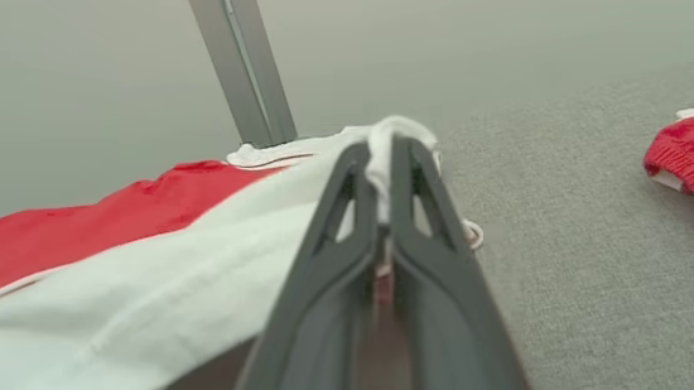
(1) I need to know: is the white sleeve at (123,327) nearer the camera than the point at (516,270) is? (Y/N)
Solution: Y
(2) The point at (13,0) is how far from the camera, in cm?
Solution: 73.4 centimeters
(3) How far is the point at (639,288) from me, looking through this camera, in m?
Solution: 0.290 meters
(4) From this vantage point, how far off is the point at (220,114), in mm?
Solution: 811 millimeters
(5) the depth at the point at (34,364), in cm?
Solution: 14.6 centimeters
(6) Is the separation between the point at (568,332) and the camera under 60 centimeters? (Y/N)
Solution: Y
